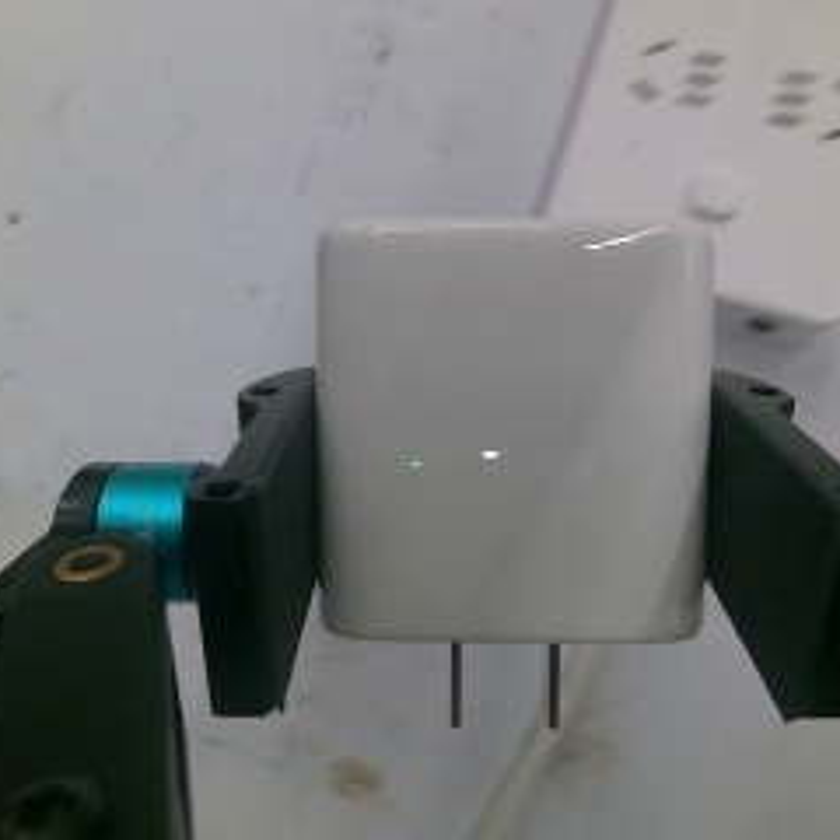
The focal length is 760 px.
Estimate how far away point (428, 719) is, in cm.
22.9
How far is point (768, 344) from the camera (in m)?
0.23
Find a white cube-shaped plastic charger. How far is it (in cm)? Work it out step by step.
Pixel: (516, 327)
Edge pixels: (516, 222), (516, 638)
Size in pixels = 638 − 222 = 416 px
Physical size ≈ 5.1 cm
Distance = focal length × physical size / size in pixels = 760 × 5.1 / 416 = 9.3 cm
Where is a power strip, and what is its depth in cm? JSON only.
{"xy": [750, 96], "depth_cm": 21.3}
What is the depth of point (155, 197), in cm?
27.1
